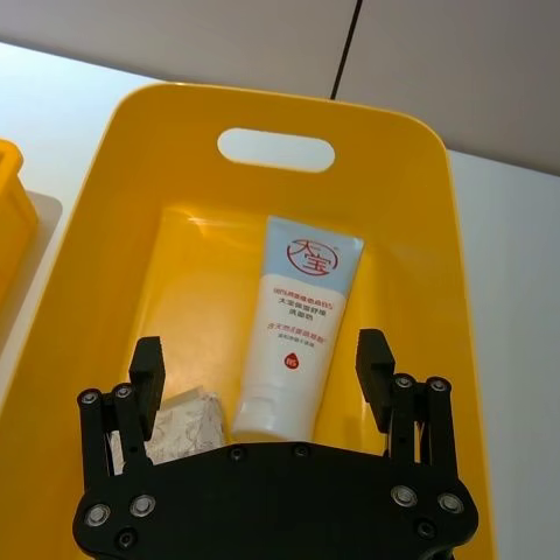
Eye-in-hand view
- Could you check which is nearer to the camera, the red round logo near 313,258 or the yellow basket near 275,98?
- the yellow basket
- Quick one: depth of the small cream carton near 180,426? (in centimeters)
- ~28.7 centimeters
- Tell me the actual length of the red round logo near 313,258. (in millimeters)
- ~39 millimeters
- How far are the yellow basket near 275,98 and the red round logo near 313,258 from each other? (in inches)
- ~4.9 inches
